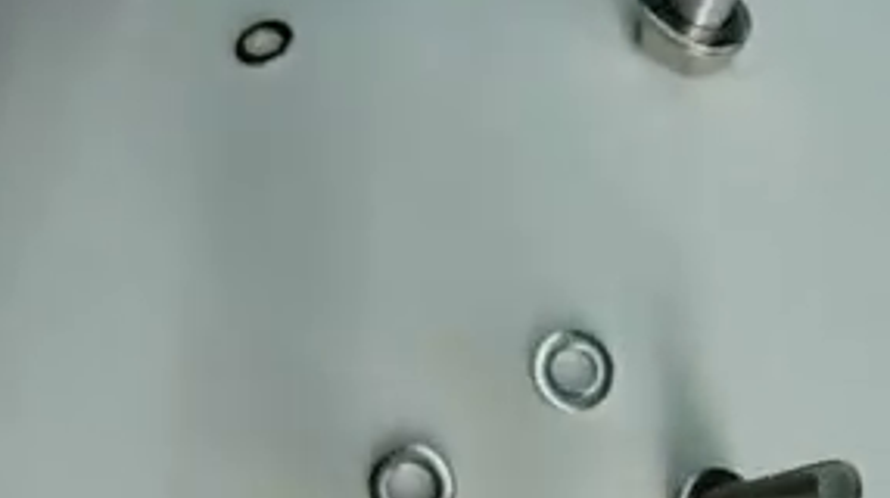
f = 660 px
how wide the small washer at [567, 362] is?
0.7 in
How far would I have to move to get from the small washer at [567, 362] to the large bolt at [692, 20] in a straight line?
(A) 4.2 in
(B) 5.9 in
(A)
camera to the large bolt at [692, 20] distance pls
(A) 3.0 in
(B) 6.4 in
(B)
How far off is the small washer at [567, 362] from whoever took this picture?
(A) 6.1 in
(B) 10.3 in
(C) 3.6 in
(A)
